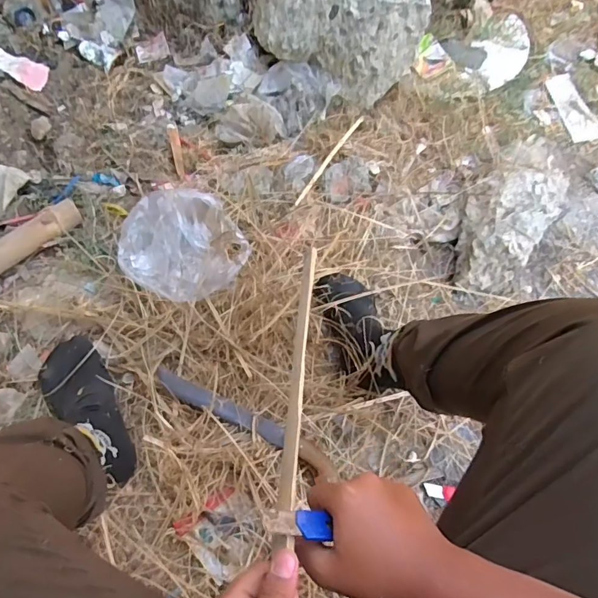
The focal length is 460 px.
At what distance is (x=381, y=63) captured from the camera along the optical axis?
3.337ft

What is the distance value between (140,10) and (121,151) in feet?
1.251

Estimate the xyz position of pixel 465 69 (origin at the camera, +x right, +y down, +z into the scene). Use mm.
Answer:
(365, -507, 1164)

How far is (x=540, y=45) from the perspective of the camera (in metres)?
1.202

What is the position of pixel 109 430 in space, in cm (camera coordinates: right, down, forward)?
(-27.6, 19.1, 62.5)

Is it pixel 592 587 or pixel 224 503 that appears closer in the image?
pixel 592 587

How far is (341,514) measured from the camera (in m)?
0.327

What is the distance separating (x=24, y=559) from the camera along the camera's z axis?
254mm

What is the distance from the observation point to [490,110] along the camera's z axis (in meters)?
1.116

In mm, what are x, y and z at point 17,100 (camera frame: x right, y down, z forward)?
(-593, -410, 971)

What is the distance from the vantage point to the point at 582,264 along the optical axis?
0.966 metres

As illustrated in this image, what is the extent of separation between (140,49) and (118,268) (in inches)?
22.79

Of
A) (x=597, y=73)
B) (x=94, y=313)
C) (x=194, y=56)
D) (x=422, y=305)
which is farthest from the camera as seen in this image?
(x=597, y=73)

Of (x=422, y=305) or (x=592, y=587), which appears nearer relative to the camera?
(x=592, y=587)

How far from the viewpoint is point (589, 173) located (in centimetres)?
109.0

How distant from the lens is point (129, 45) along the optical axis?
1.083 metres

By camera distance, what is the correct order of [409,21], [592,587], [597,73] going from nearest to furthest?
[592,587] → [409,21] → [597,73]

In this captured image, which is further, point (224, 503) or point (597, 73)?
point (597, 73)

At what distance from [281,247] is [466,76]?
66.3cm

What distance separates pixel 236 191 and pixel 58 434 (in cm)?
59.8

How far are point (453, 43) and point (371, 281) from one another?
0.657 meters

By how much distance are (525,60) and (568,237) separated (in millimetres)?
450

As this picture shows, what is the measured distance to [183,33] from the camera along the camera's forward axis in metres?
1.085
